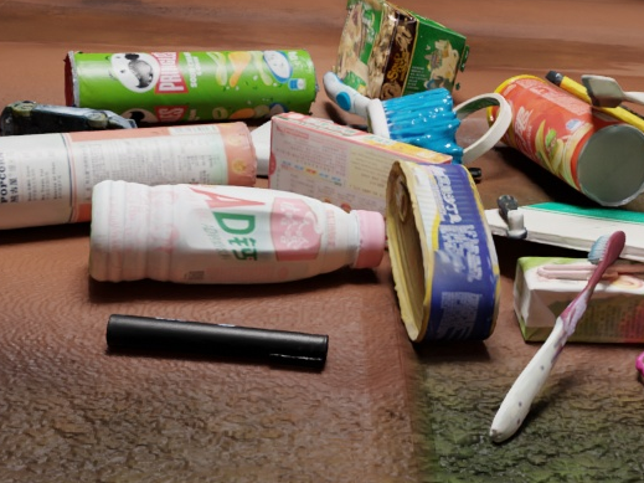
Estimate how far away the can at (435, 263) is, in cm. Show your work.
Edge pixels: (433, 163), (451, 341)
Physical span across the view ≈ 11.7 cm
Span in pixels = √((451 - 433)² + (341 - 163)²) = 179 px
Focal length ≈ 1140 px
Depth = focal length · physical span / span in pixels = 1140 · 11.7 / 179 = 74.5 cm
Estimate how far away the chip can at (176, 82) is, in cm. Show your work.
Edge pixels: (64, 89), (316, 85)
Physical span across the view ≈ 24.4 cm
Span in pixels = √((316 - 64)² + (89 - 85)²) = 252 px
Depth = focal length · physical span / span in pixels = 1140 · 24.4 / 252 = 110.4 cm
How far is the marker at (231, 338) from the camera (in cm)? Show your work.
Edge pixels: (106, 331), (328, 352)
Physical span across the view ≈ 13.3 cm
Span in pixels = √((328 - 106)² + (352 - 331)²) = 223 px
Depth = focal length · physical span / span in pixels = 1140 · 13.3 / 223 = 68.0 cm
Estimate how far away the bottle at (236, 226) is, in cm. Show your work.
Edge pixels: (89, 232), (386, 241)
Physical span across the view ≈ 20.2 cm
Span in pixels = √((386 - 89)² + (241 - 232)²) = 297 px
Depth = focal length · physical span / span in pixels = 1140 · 20.2 / 297 = 77.5 cm
